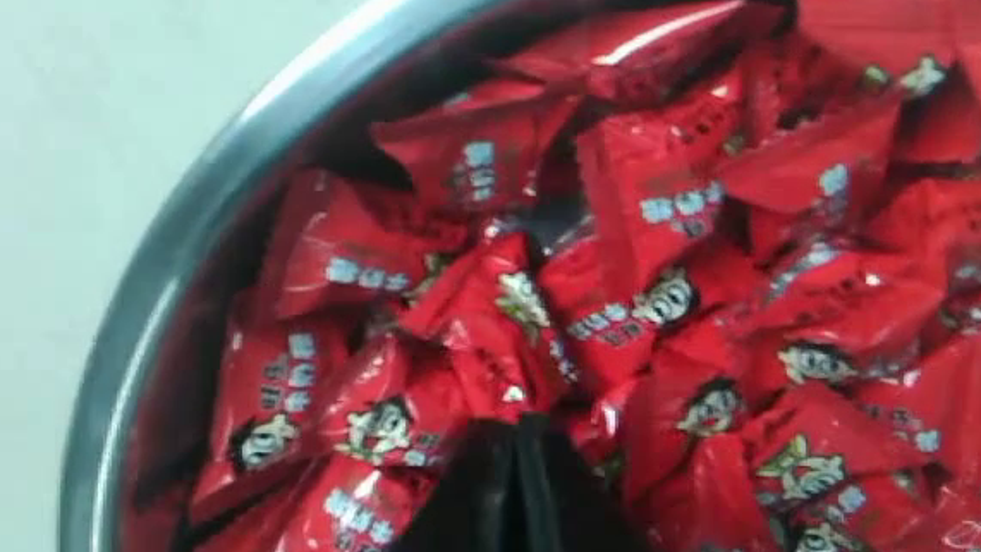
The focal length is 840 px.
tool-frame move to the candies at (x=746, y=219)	38 mm right, 28 mm up and 30 mm forward
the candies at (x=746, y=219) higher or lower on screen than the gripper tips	higher
